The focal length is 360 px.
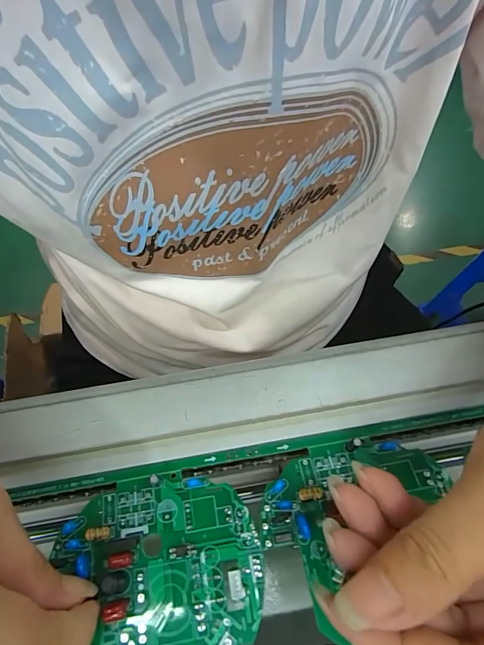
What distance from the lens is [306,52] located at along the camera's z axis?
0.144 metres

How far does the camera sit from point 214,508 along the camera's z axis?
0.564ft

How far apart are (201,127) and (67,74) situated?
0.055m

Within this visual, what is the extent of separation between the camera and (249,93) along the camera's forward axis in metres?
0.152

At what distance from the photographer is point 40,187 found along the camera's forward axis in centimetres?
17.4

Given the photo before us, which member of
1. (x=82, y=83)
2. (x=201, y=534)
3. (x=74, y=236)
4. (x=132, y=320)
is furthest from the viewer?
(x=132, y=320)

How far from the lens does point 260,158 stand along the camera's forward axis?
171 millimetres

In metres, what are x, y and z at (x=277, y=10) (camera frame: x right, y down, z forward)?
(0.012, -0.112, 0.135)

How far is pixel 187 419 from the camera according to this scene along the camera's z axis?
18.6 centimetres

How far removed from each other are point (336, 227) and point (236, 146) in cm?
9.7

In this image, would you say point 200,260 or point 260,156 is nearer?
point 260,156

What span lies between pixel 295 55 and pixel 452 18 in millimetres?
70

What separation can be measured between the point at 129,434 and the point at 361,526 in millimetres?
116

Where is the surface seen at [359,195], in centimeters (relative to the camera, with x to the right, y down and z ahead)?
(7.0, -7.5, 22.2)

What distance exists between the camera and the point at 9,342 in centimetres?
74.1

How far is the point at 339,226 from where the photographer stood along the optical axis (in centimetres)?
23.6

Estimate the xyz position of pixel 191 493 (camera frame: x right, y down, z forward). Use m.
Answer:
(-0.026, 0.087, 0.176)

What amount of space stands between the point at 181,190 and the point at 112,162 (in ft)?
0.111

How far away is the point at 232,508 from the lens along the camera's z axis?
17.2 cm

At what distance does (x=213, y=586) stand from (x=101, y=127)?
8.10 inches

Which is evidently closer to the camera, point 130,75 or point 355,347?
point 130,75

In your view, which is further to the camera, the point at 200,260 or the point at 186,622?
the point at 200,260

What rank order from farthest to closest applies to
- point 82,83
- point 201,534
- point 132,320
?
point 132,320 > point 201,534 > point 82,83
